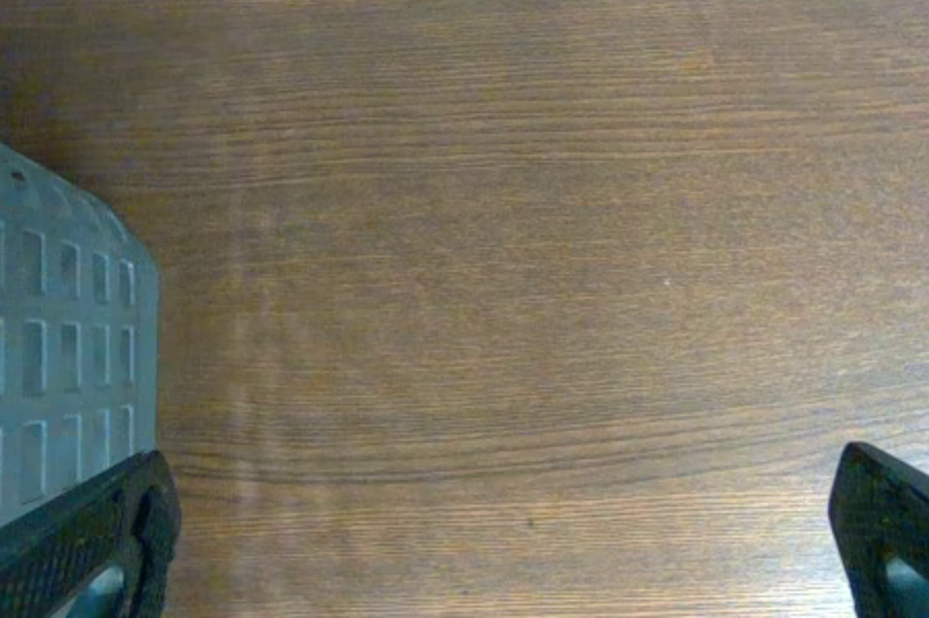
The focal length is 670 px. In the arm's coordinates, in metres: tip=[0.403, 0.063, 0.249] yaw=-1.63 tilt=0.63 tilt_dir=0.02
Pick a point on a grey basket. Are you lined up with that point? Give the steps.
Grey basket: at (1, 270)
Going straight down, the gripper lands at: (532, 400)
Offset right in the image ~ -0.175 m
Offset up in the image ~ 0.046 m
Image right, in the arm's axes = (cos(yaw), sin(yaw)) = (cos(-1.63), sin(-1.63)) = (-0.059, -0.998)
Image up, in the arm's axes = (-sin(yaw), cos(yaw)) = (0.998, -0.059)
Move = offset right * image right + offset up * image up = -0.175 * (-0.059, -0.998) + 0.046 * (0.998, -0.059) = (0.056, 0.172) m
New position = tip + move = (0.403, 0.063) + (0.056, 0.172) = (0.459, 0.235) m
Length of the move = sqrt(0.056**2 + 0.172**2) = 0.181 m
Lined up (within 0.02 m)? 0.181 >= 0.02, so no
